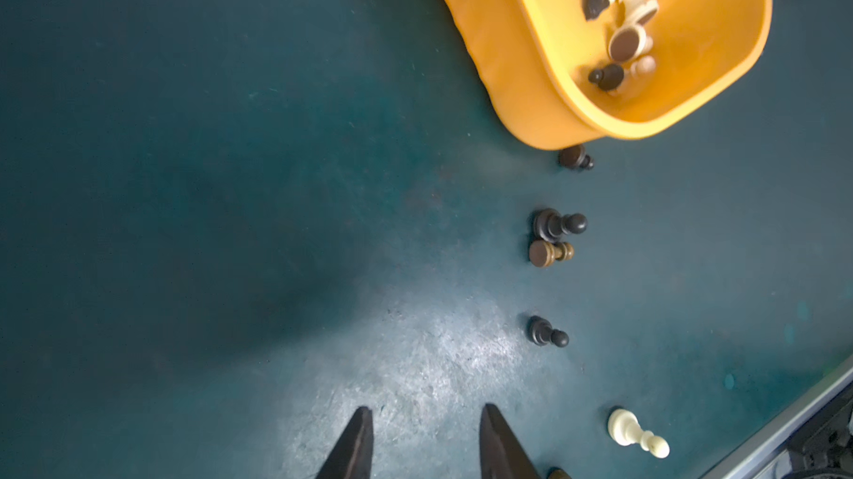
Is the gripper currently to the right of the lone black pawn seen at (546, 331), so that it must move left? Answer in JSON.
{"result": false}
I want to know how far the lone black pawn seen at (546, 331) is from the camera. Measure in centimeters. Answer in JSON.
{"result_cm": 19.2}
